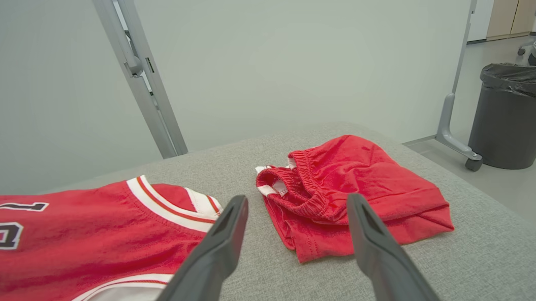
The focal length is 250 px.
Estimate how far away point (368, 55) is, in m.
0.77
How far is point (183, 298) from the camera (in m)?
0.06
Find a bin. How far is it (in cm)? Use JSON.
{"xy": [522, 116], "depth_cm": 80.7}
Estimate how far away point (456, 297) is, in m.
0.19
